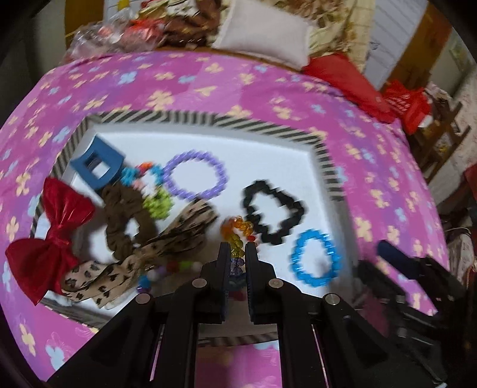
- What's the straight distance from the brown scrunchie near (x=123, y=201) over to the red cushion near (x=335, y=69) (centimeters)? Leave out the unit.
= 79.2
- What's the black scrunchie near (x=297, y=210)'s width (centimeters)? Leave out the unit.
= 5.8
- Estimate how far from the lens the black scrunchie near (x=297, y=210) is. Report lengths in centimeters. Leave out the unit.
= 18.3
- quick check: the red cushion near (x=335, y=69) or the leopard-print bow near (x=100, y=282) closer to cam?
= leopard-print bow
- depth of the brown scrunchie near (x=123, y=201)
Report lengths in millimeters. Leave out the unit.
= 139
